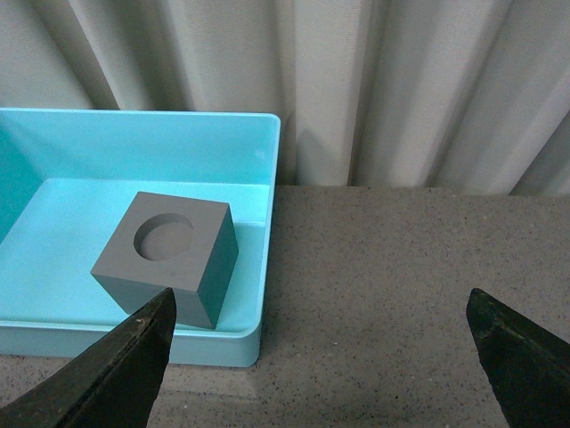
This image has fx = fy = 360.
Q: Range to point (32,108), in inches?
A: roughly 15.2 in
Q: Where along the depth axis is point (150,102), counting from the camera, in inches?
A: roughly 15.6 in
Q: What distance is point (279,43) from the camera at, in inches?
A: roughly 14.1 in
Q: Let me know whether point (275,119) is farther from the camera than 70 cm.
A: no
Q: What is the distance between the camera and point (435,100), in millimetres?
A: roughly 362 mm
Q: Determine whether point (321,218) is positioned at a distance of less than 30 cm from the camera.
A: no
